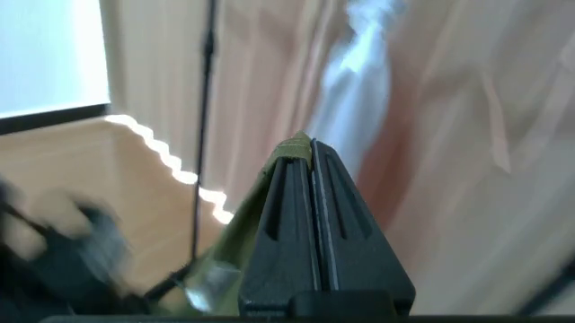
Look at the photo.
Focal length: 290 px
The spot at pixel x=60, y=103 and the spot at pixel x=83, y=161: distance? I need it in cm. I'd say 53cm.
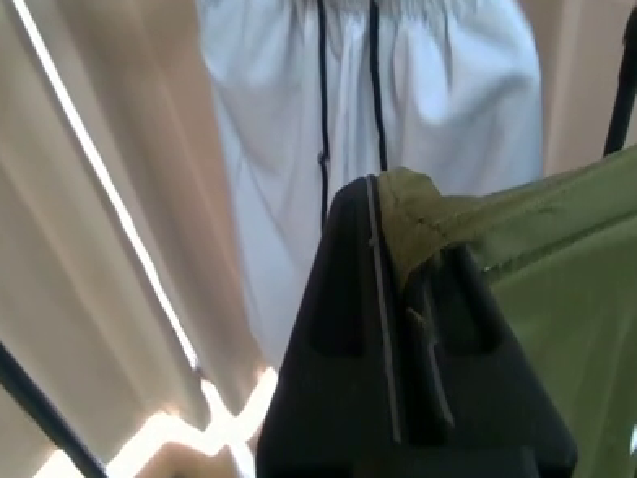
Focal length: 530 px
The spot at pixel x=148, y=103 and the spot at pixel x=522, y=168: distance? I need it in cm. I'd say 53cm.
